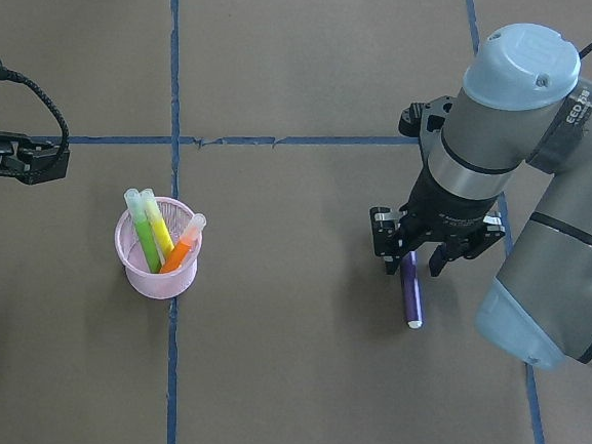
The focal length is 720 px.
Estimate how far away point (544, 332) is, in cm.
55.8
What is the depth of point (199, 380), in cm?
79.3
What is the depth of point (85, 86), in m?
0.93
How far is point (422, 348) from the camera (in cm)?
81.1
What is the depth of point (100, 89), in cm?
92.8
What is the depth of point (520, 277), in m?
0.57
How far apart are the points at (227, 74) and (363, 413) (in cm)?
45.3
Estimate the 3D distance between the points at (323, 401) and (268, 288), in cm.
13.9
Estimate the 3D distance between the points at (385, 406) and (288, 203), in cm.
25.8
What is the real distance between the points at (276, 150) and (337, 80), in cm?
13.3
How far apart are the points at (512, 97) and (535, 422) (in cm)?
40.9
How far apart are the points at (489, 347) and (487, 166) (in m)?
0.28
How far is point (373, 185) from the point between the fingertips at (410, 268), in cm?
11.5
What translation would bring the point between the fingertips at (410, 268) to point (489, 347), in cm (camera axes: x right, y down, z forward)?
8.3, 8.8, -2.1
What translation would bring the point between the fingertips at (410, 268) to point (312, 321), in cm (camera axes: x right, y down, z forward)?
-11.7, 6.0, -1.5
